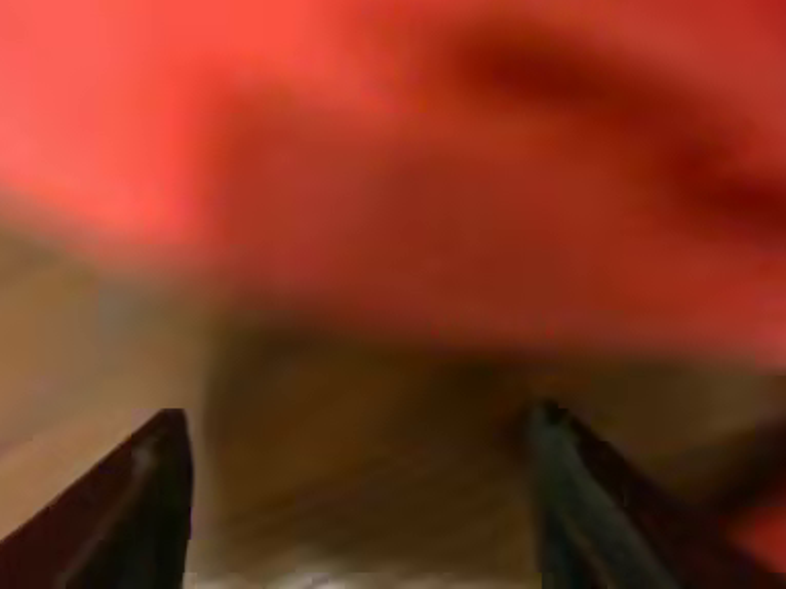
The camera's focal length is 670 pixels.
claw tip to the red cloth at pixel (x=421, y=76) distance:
0.06 m
